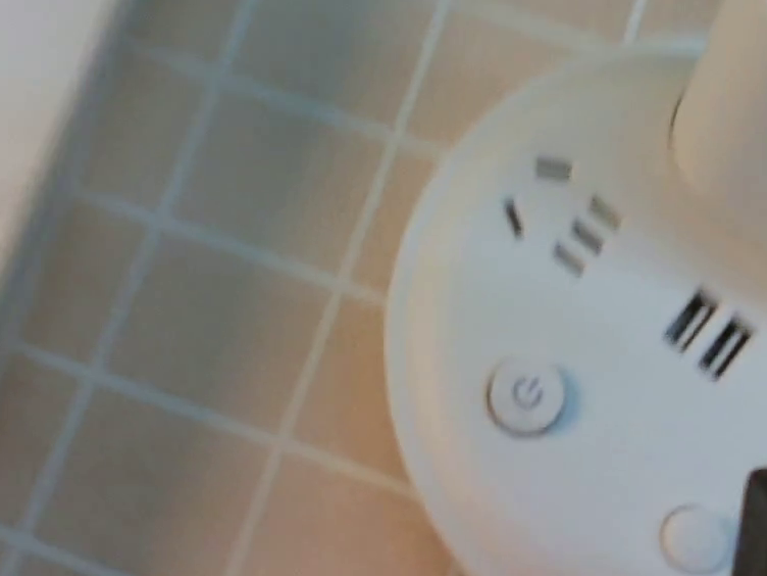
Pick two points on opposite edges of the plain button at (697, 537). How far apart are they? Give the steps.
Real size ≈ 1.2 cm
Edge pixels: (681, 570), (710, 511)
Size in the image = sqrt((710 - 681)^2 + (570 - 511)^2) = 66 px
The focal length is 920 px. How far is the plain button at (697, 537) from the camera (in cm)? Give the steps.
Depth = focal length * real size / size in the image = 920 * 1.2 / 66 = 16.7 cm
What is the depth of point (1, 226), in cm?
18.1
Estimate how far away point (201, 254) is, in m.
0.22
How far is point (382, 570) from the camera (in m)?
0.21
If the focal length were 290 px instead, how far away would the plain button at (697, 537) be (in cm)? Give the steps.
Depth = focal length * real size / size in the image = 290 * 1.2 / 66 = 5.3 cm
